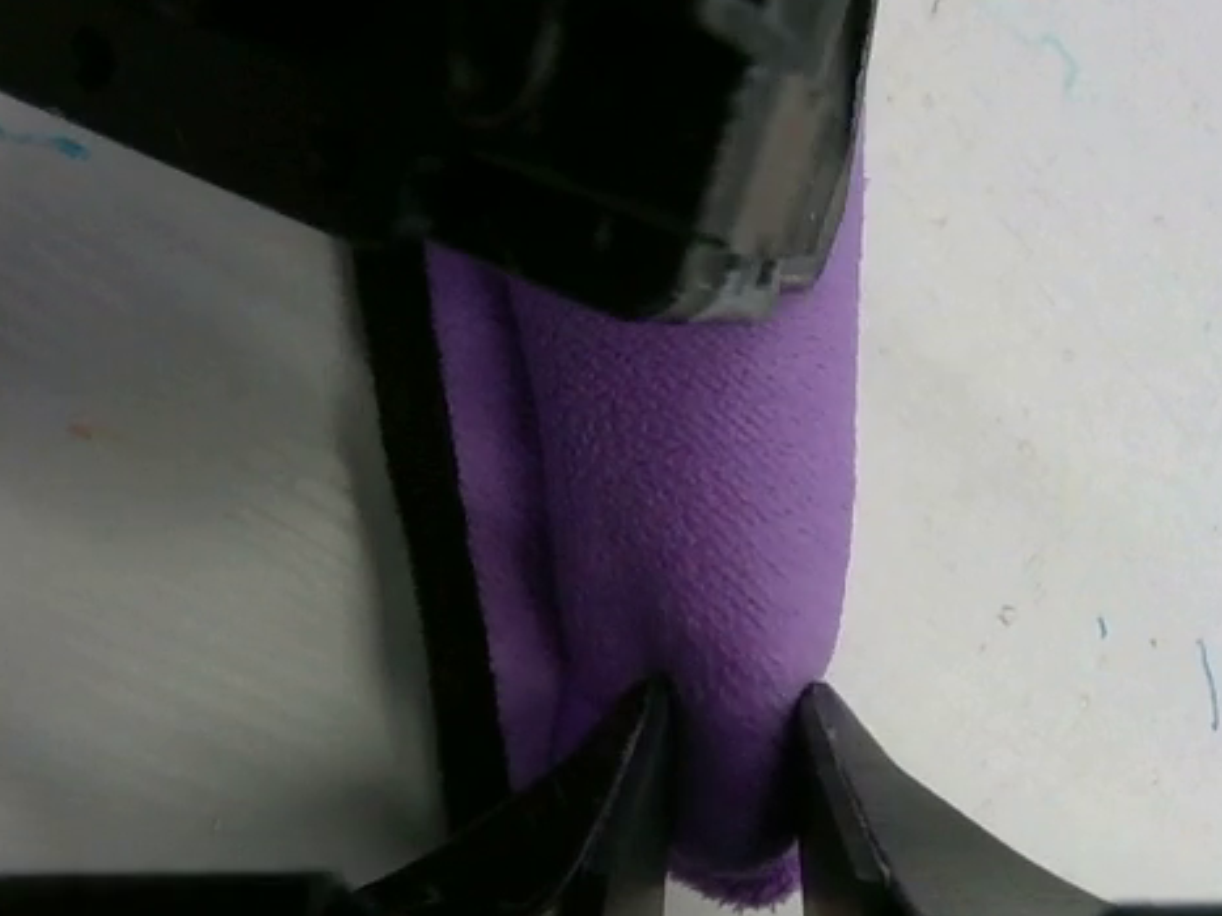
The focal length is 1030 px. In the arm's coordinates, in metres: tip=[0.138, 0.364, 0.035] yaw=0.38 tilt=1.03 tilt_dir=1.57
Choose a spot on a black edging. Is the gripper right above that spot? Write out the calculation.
Black edging: pixel (391, 273)
Where the gripper would land: (731, 708)
Offset right in the image: about -0.045 m
Offset up in the image: about 0.063 m
Image right, in the arm's axes = (cos(yaw), sin(yaw)) = (cos(0.38), sin(0.38)) = (0.929, 0.371)
Image up, in the arm's axes = (-sin(yaw), cos(yaw)) = (-0.371, 0.929)
Move = offset right * image right + offset up * image up = -0.045 * (0.929, 0.371) + 0.063 * (-0.371, 0.929) = (-0.065, 0.042) m
New position = tip + move = (0.138, 0.364) + (-0.065, 0.042) = (0.073, 0.406) m
Distance to move = sqrt((-0.065)^2 + 0.042^2) = 0.077 m
Lined up (within 0.02 m)? 0.077 >= 0.02, so no
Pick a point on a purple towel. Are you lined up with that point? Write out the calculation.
Purple towel: pixel (652, 469)
Where the gripper would land: (731, 708)
Offset right in the image: about -0.017 m
Offset up in the image: about 0.033 m
Image right, in the arm's axes = (cos(yaw), sin(yaw)) = (cos(0.38), sin(0.38)) = (0.929, 0.371)
Image up, in the arm's axes = (-sin(yaw), cos(yaw)) = (-0.371, 0.929)
Move = offset right * image right + offset up * image up = -0.017 * (0.929, 0.371) + 0.033 * (-0.371, 0.929) = (-0.028, 0.024) m
New position = tip + move = (0.138, 0.364) + (-0.028, 0.024) = (0.110, 0.388) m
Distance to move = sqrt((-0.028)^2 + 0.024^2) = 0.037 m
Lined up (within 0.02 m)? 0.037 >= 0.02, so no
